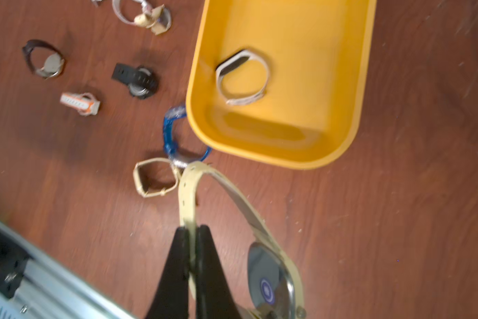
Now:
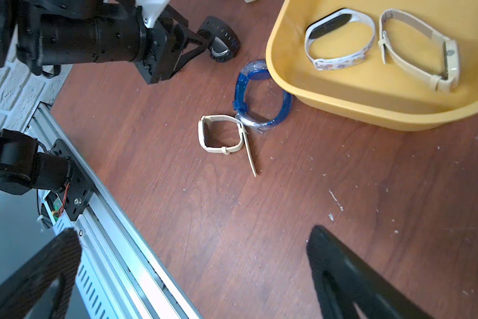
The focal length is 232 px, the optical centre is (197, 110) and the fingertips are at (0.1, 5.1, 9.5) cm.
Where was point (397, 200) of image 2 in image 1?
[298, 206]
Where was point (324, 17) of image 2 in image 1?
[228, 58]
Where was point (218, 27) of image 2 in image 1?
[134, 75]
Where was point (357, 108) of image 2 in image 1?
[261, 157]
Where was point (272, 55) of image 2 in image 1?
[191, 107]
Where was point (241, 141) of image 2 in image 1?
[176, 181]
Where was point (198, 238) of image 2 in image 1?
[154, 275]
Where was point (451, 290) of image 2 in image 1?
[333, 262]
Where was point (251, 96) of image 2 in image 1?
[178, 133]
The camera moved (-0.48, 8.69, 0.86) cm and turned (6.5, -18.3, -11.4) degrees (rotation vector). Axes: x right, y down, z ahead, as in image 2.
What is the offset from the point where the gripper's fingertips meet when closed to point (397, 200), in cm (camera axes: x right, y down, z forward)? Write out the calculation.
Same point in image 1: (298, 206)
Lens distortion: small
Corrected for the turn = (298, 206) rotated by (-6.5, 18.3, 11.4) degrees = (383, 297)
Shift in y = 297 - 200 = 97 px
Pixels from centre = 297 - 110 = 187 px
Depth = (focal length * move down - pixels from centre * move ahead) / shift = (232 * 8.69 - 187 * 0.86) / 97 = (2016.08 - 160.82) / 97 = 1855.26 / 97 = 19.1 cm
Right of the camera ~ 16.6 cm
Down from the camera ~ 7.0 cm
Offset = (right, down, depth) - fingertips = (16.6, 7.0, 19.1) - (0.1, 5.1, 9.5) = (16.5, 1.9, 9.6) cm
Between the fingers? no
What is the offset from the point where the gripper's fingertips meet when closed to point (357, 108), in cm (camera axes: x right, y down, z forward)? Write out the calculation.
Same point in image 1: (261, 157)
Lens distortion: small
Corrected for the turn = (261, 157) rotated by (-6.5, 18.3, 11.4) degrees = (339, 217)
Shift in y = 217 - 108 = 109 px
Pixels from centre = 217 - 110 = 107 px
Depth = (focal length * move down - pixels from centre * move ahead) / shift = (232 * 8.69 - 107 * 0.86) / 109 = (2016.08 - 92.02) / 109 = 1924.06 / 109 = 17.7 cm
Right of the camera = (x - centre x) * depth / focal length = (357 - 197) * 17.7 / 232 = 12.2 cm
Down from the camera = (y - centre y) * depth / focal length = (108 - 110) * 17.7 / 232 = -0.2 cm
Offset = (right, down, depth) - fingertips = (12.2, -0.2, 17.7) - (0.1, 5.1, 9.5) = (12.1, -5.3, 8.2) cm
Between the fingers? no
